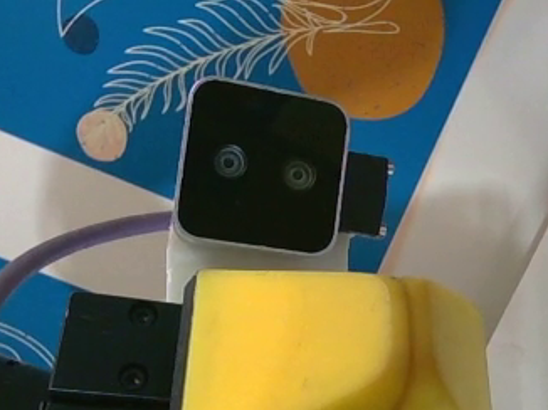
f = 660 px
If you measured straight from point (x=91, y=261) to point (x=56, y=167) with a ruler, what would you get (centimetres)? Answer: 10.0 cm
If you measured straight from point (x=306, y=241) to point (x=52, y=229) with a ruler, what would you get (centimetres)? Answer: 58.1 cm
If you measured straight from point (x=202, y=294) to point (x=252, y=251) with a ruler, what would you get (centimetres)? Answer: 7.3 cm
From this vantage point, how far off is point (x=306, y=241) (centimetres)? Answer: 17.6 cm
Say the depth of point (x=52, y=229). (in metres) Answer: 0.708 m
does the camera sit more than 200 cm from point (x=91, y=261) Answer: no
